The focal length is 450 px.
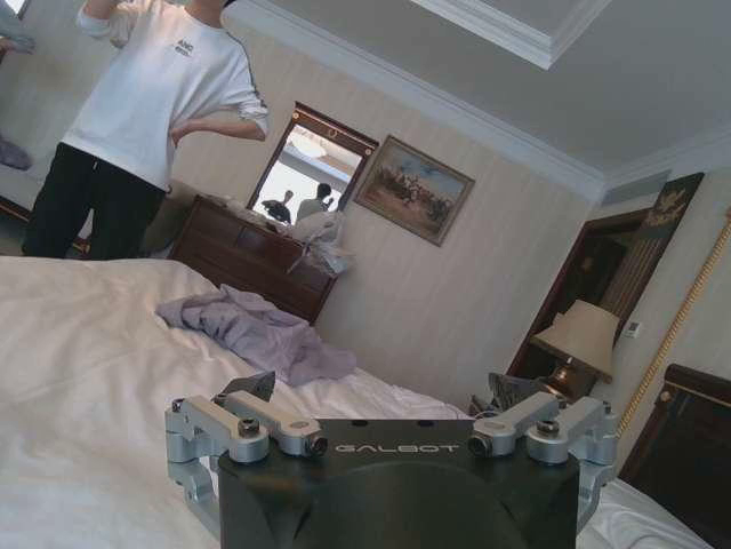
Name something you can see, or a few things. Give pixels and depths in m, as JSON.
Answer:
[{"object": "dark dresser", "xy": [246, 259], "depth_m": 3.165}]

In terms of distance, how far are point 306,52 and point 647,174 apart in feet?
8.850

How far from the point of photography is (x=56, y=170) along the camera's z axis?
147.8 cm

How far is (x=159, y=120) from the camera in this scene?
1.491 meters

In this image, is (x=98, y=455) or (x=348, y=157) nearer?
(x=98, y=455)

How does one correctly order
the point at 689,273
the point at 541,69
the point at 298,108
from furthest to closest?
the point at 298,108
the point at 541,69
the point at 689,273

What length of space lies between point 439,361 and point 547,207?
1.525 meters

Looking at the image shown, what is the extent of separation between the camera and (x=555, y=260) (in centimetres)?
360.6

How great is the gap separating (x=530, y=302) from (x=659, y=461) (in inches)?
77.72

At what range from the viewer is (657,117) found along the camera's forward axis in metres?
2.564

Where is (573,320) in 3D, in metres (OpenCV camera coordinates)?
(1.099, 0.222, 2.291)

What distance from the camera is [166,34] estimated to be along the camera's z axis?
4.920ft

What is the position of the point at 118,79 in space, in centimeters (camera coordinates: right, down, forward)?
(-79.7, -65.4, 146.3)

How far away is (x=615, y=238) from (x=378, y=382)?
2.583 metres

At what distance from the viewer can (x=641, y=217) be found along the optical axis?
111.23 inches

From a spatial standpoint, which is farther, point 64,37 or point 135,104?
point 64,37

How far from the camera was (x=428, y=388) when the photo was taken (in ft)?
11.958

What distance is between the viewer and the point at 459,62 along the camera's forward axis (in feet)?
9.965
